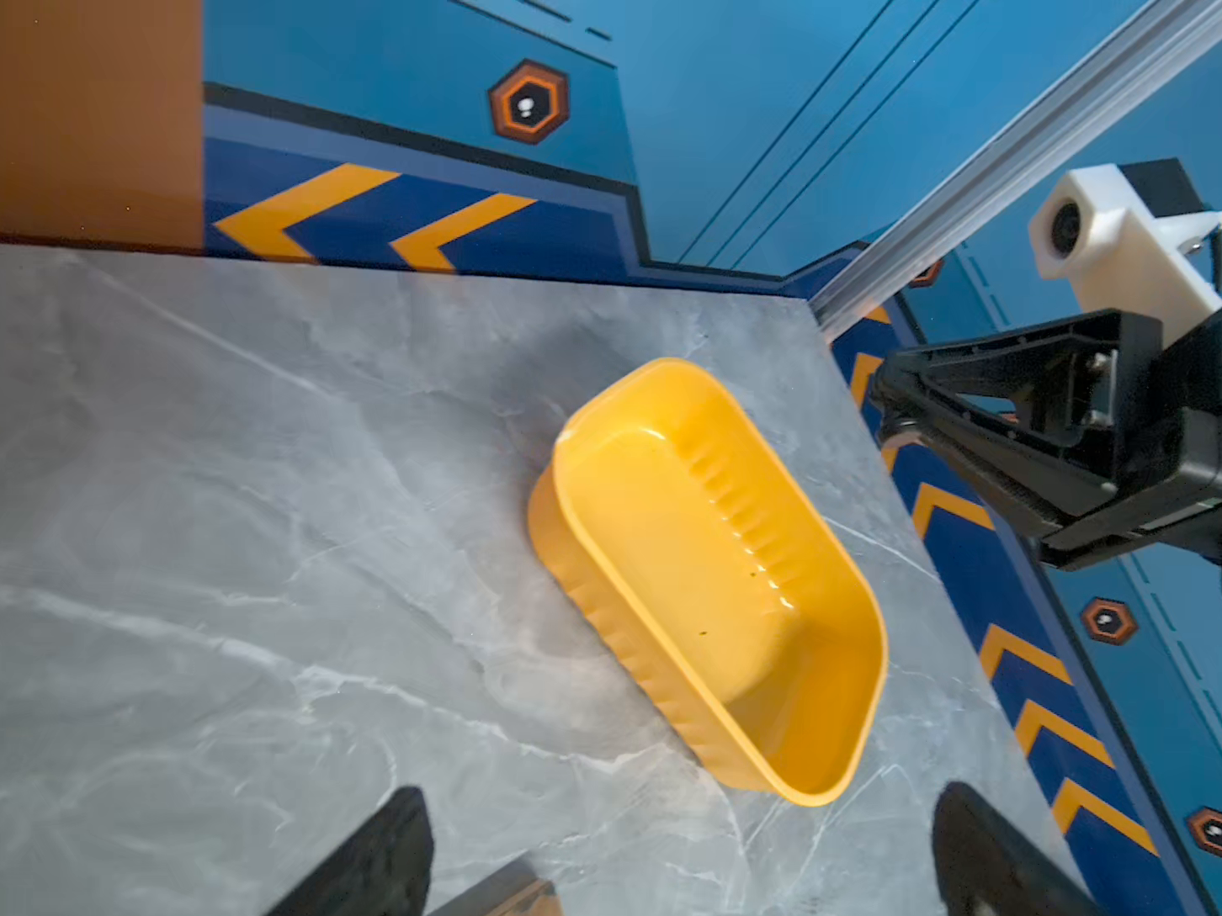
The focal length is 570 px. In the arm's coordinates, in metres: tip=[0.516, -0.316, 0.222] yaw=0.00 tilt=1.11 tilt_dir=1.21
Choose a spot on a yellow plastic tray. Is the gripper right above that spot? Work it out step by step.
Yellow plastic tray: at (698, 558)
Going straight down, the gripper lands at: (396, 840)
Error right in the image ≈ 0.158 m
Error up in the image ≈ 0.160 m
Image right, in the arm's axes = (cos(yaw), sin(yaw)) = (cos(0.00), sin(0.00)) = (1.000, 0.000)
Image up, in the arm's axes = (-sin(yaw), cos(yaw)) = (0.000, 1.000)
Move = error right · image right + error up · image up = 0.158 · (1.000, 0.000) + 0.160 · (0.000, 1.000) = (0.158, 0.160) m
Target = tip + move = (0.516, -0.316) + (0.158, 0.160) = (0.674, -0.156) m
Distance to move = √(0.158² + 0.160²) = 0.225 m
Lined up (within 0.02 m)? 0.225 ≥ 0.02, so no
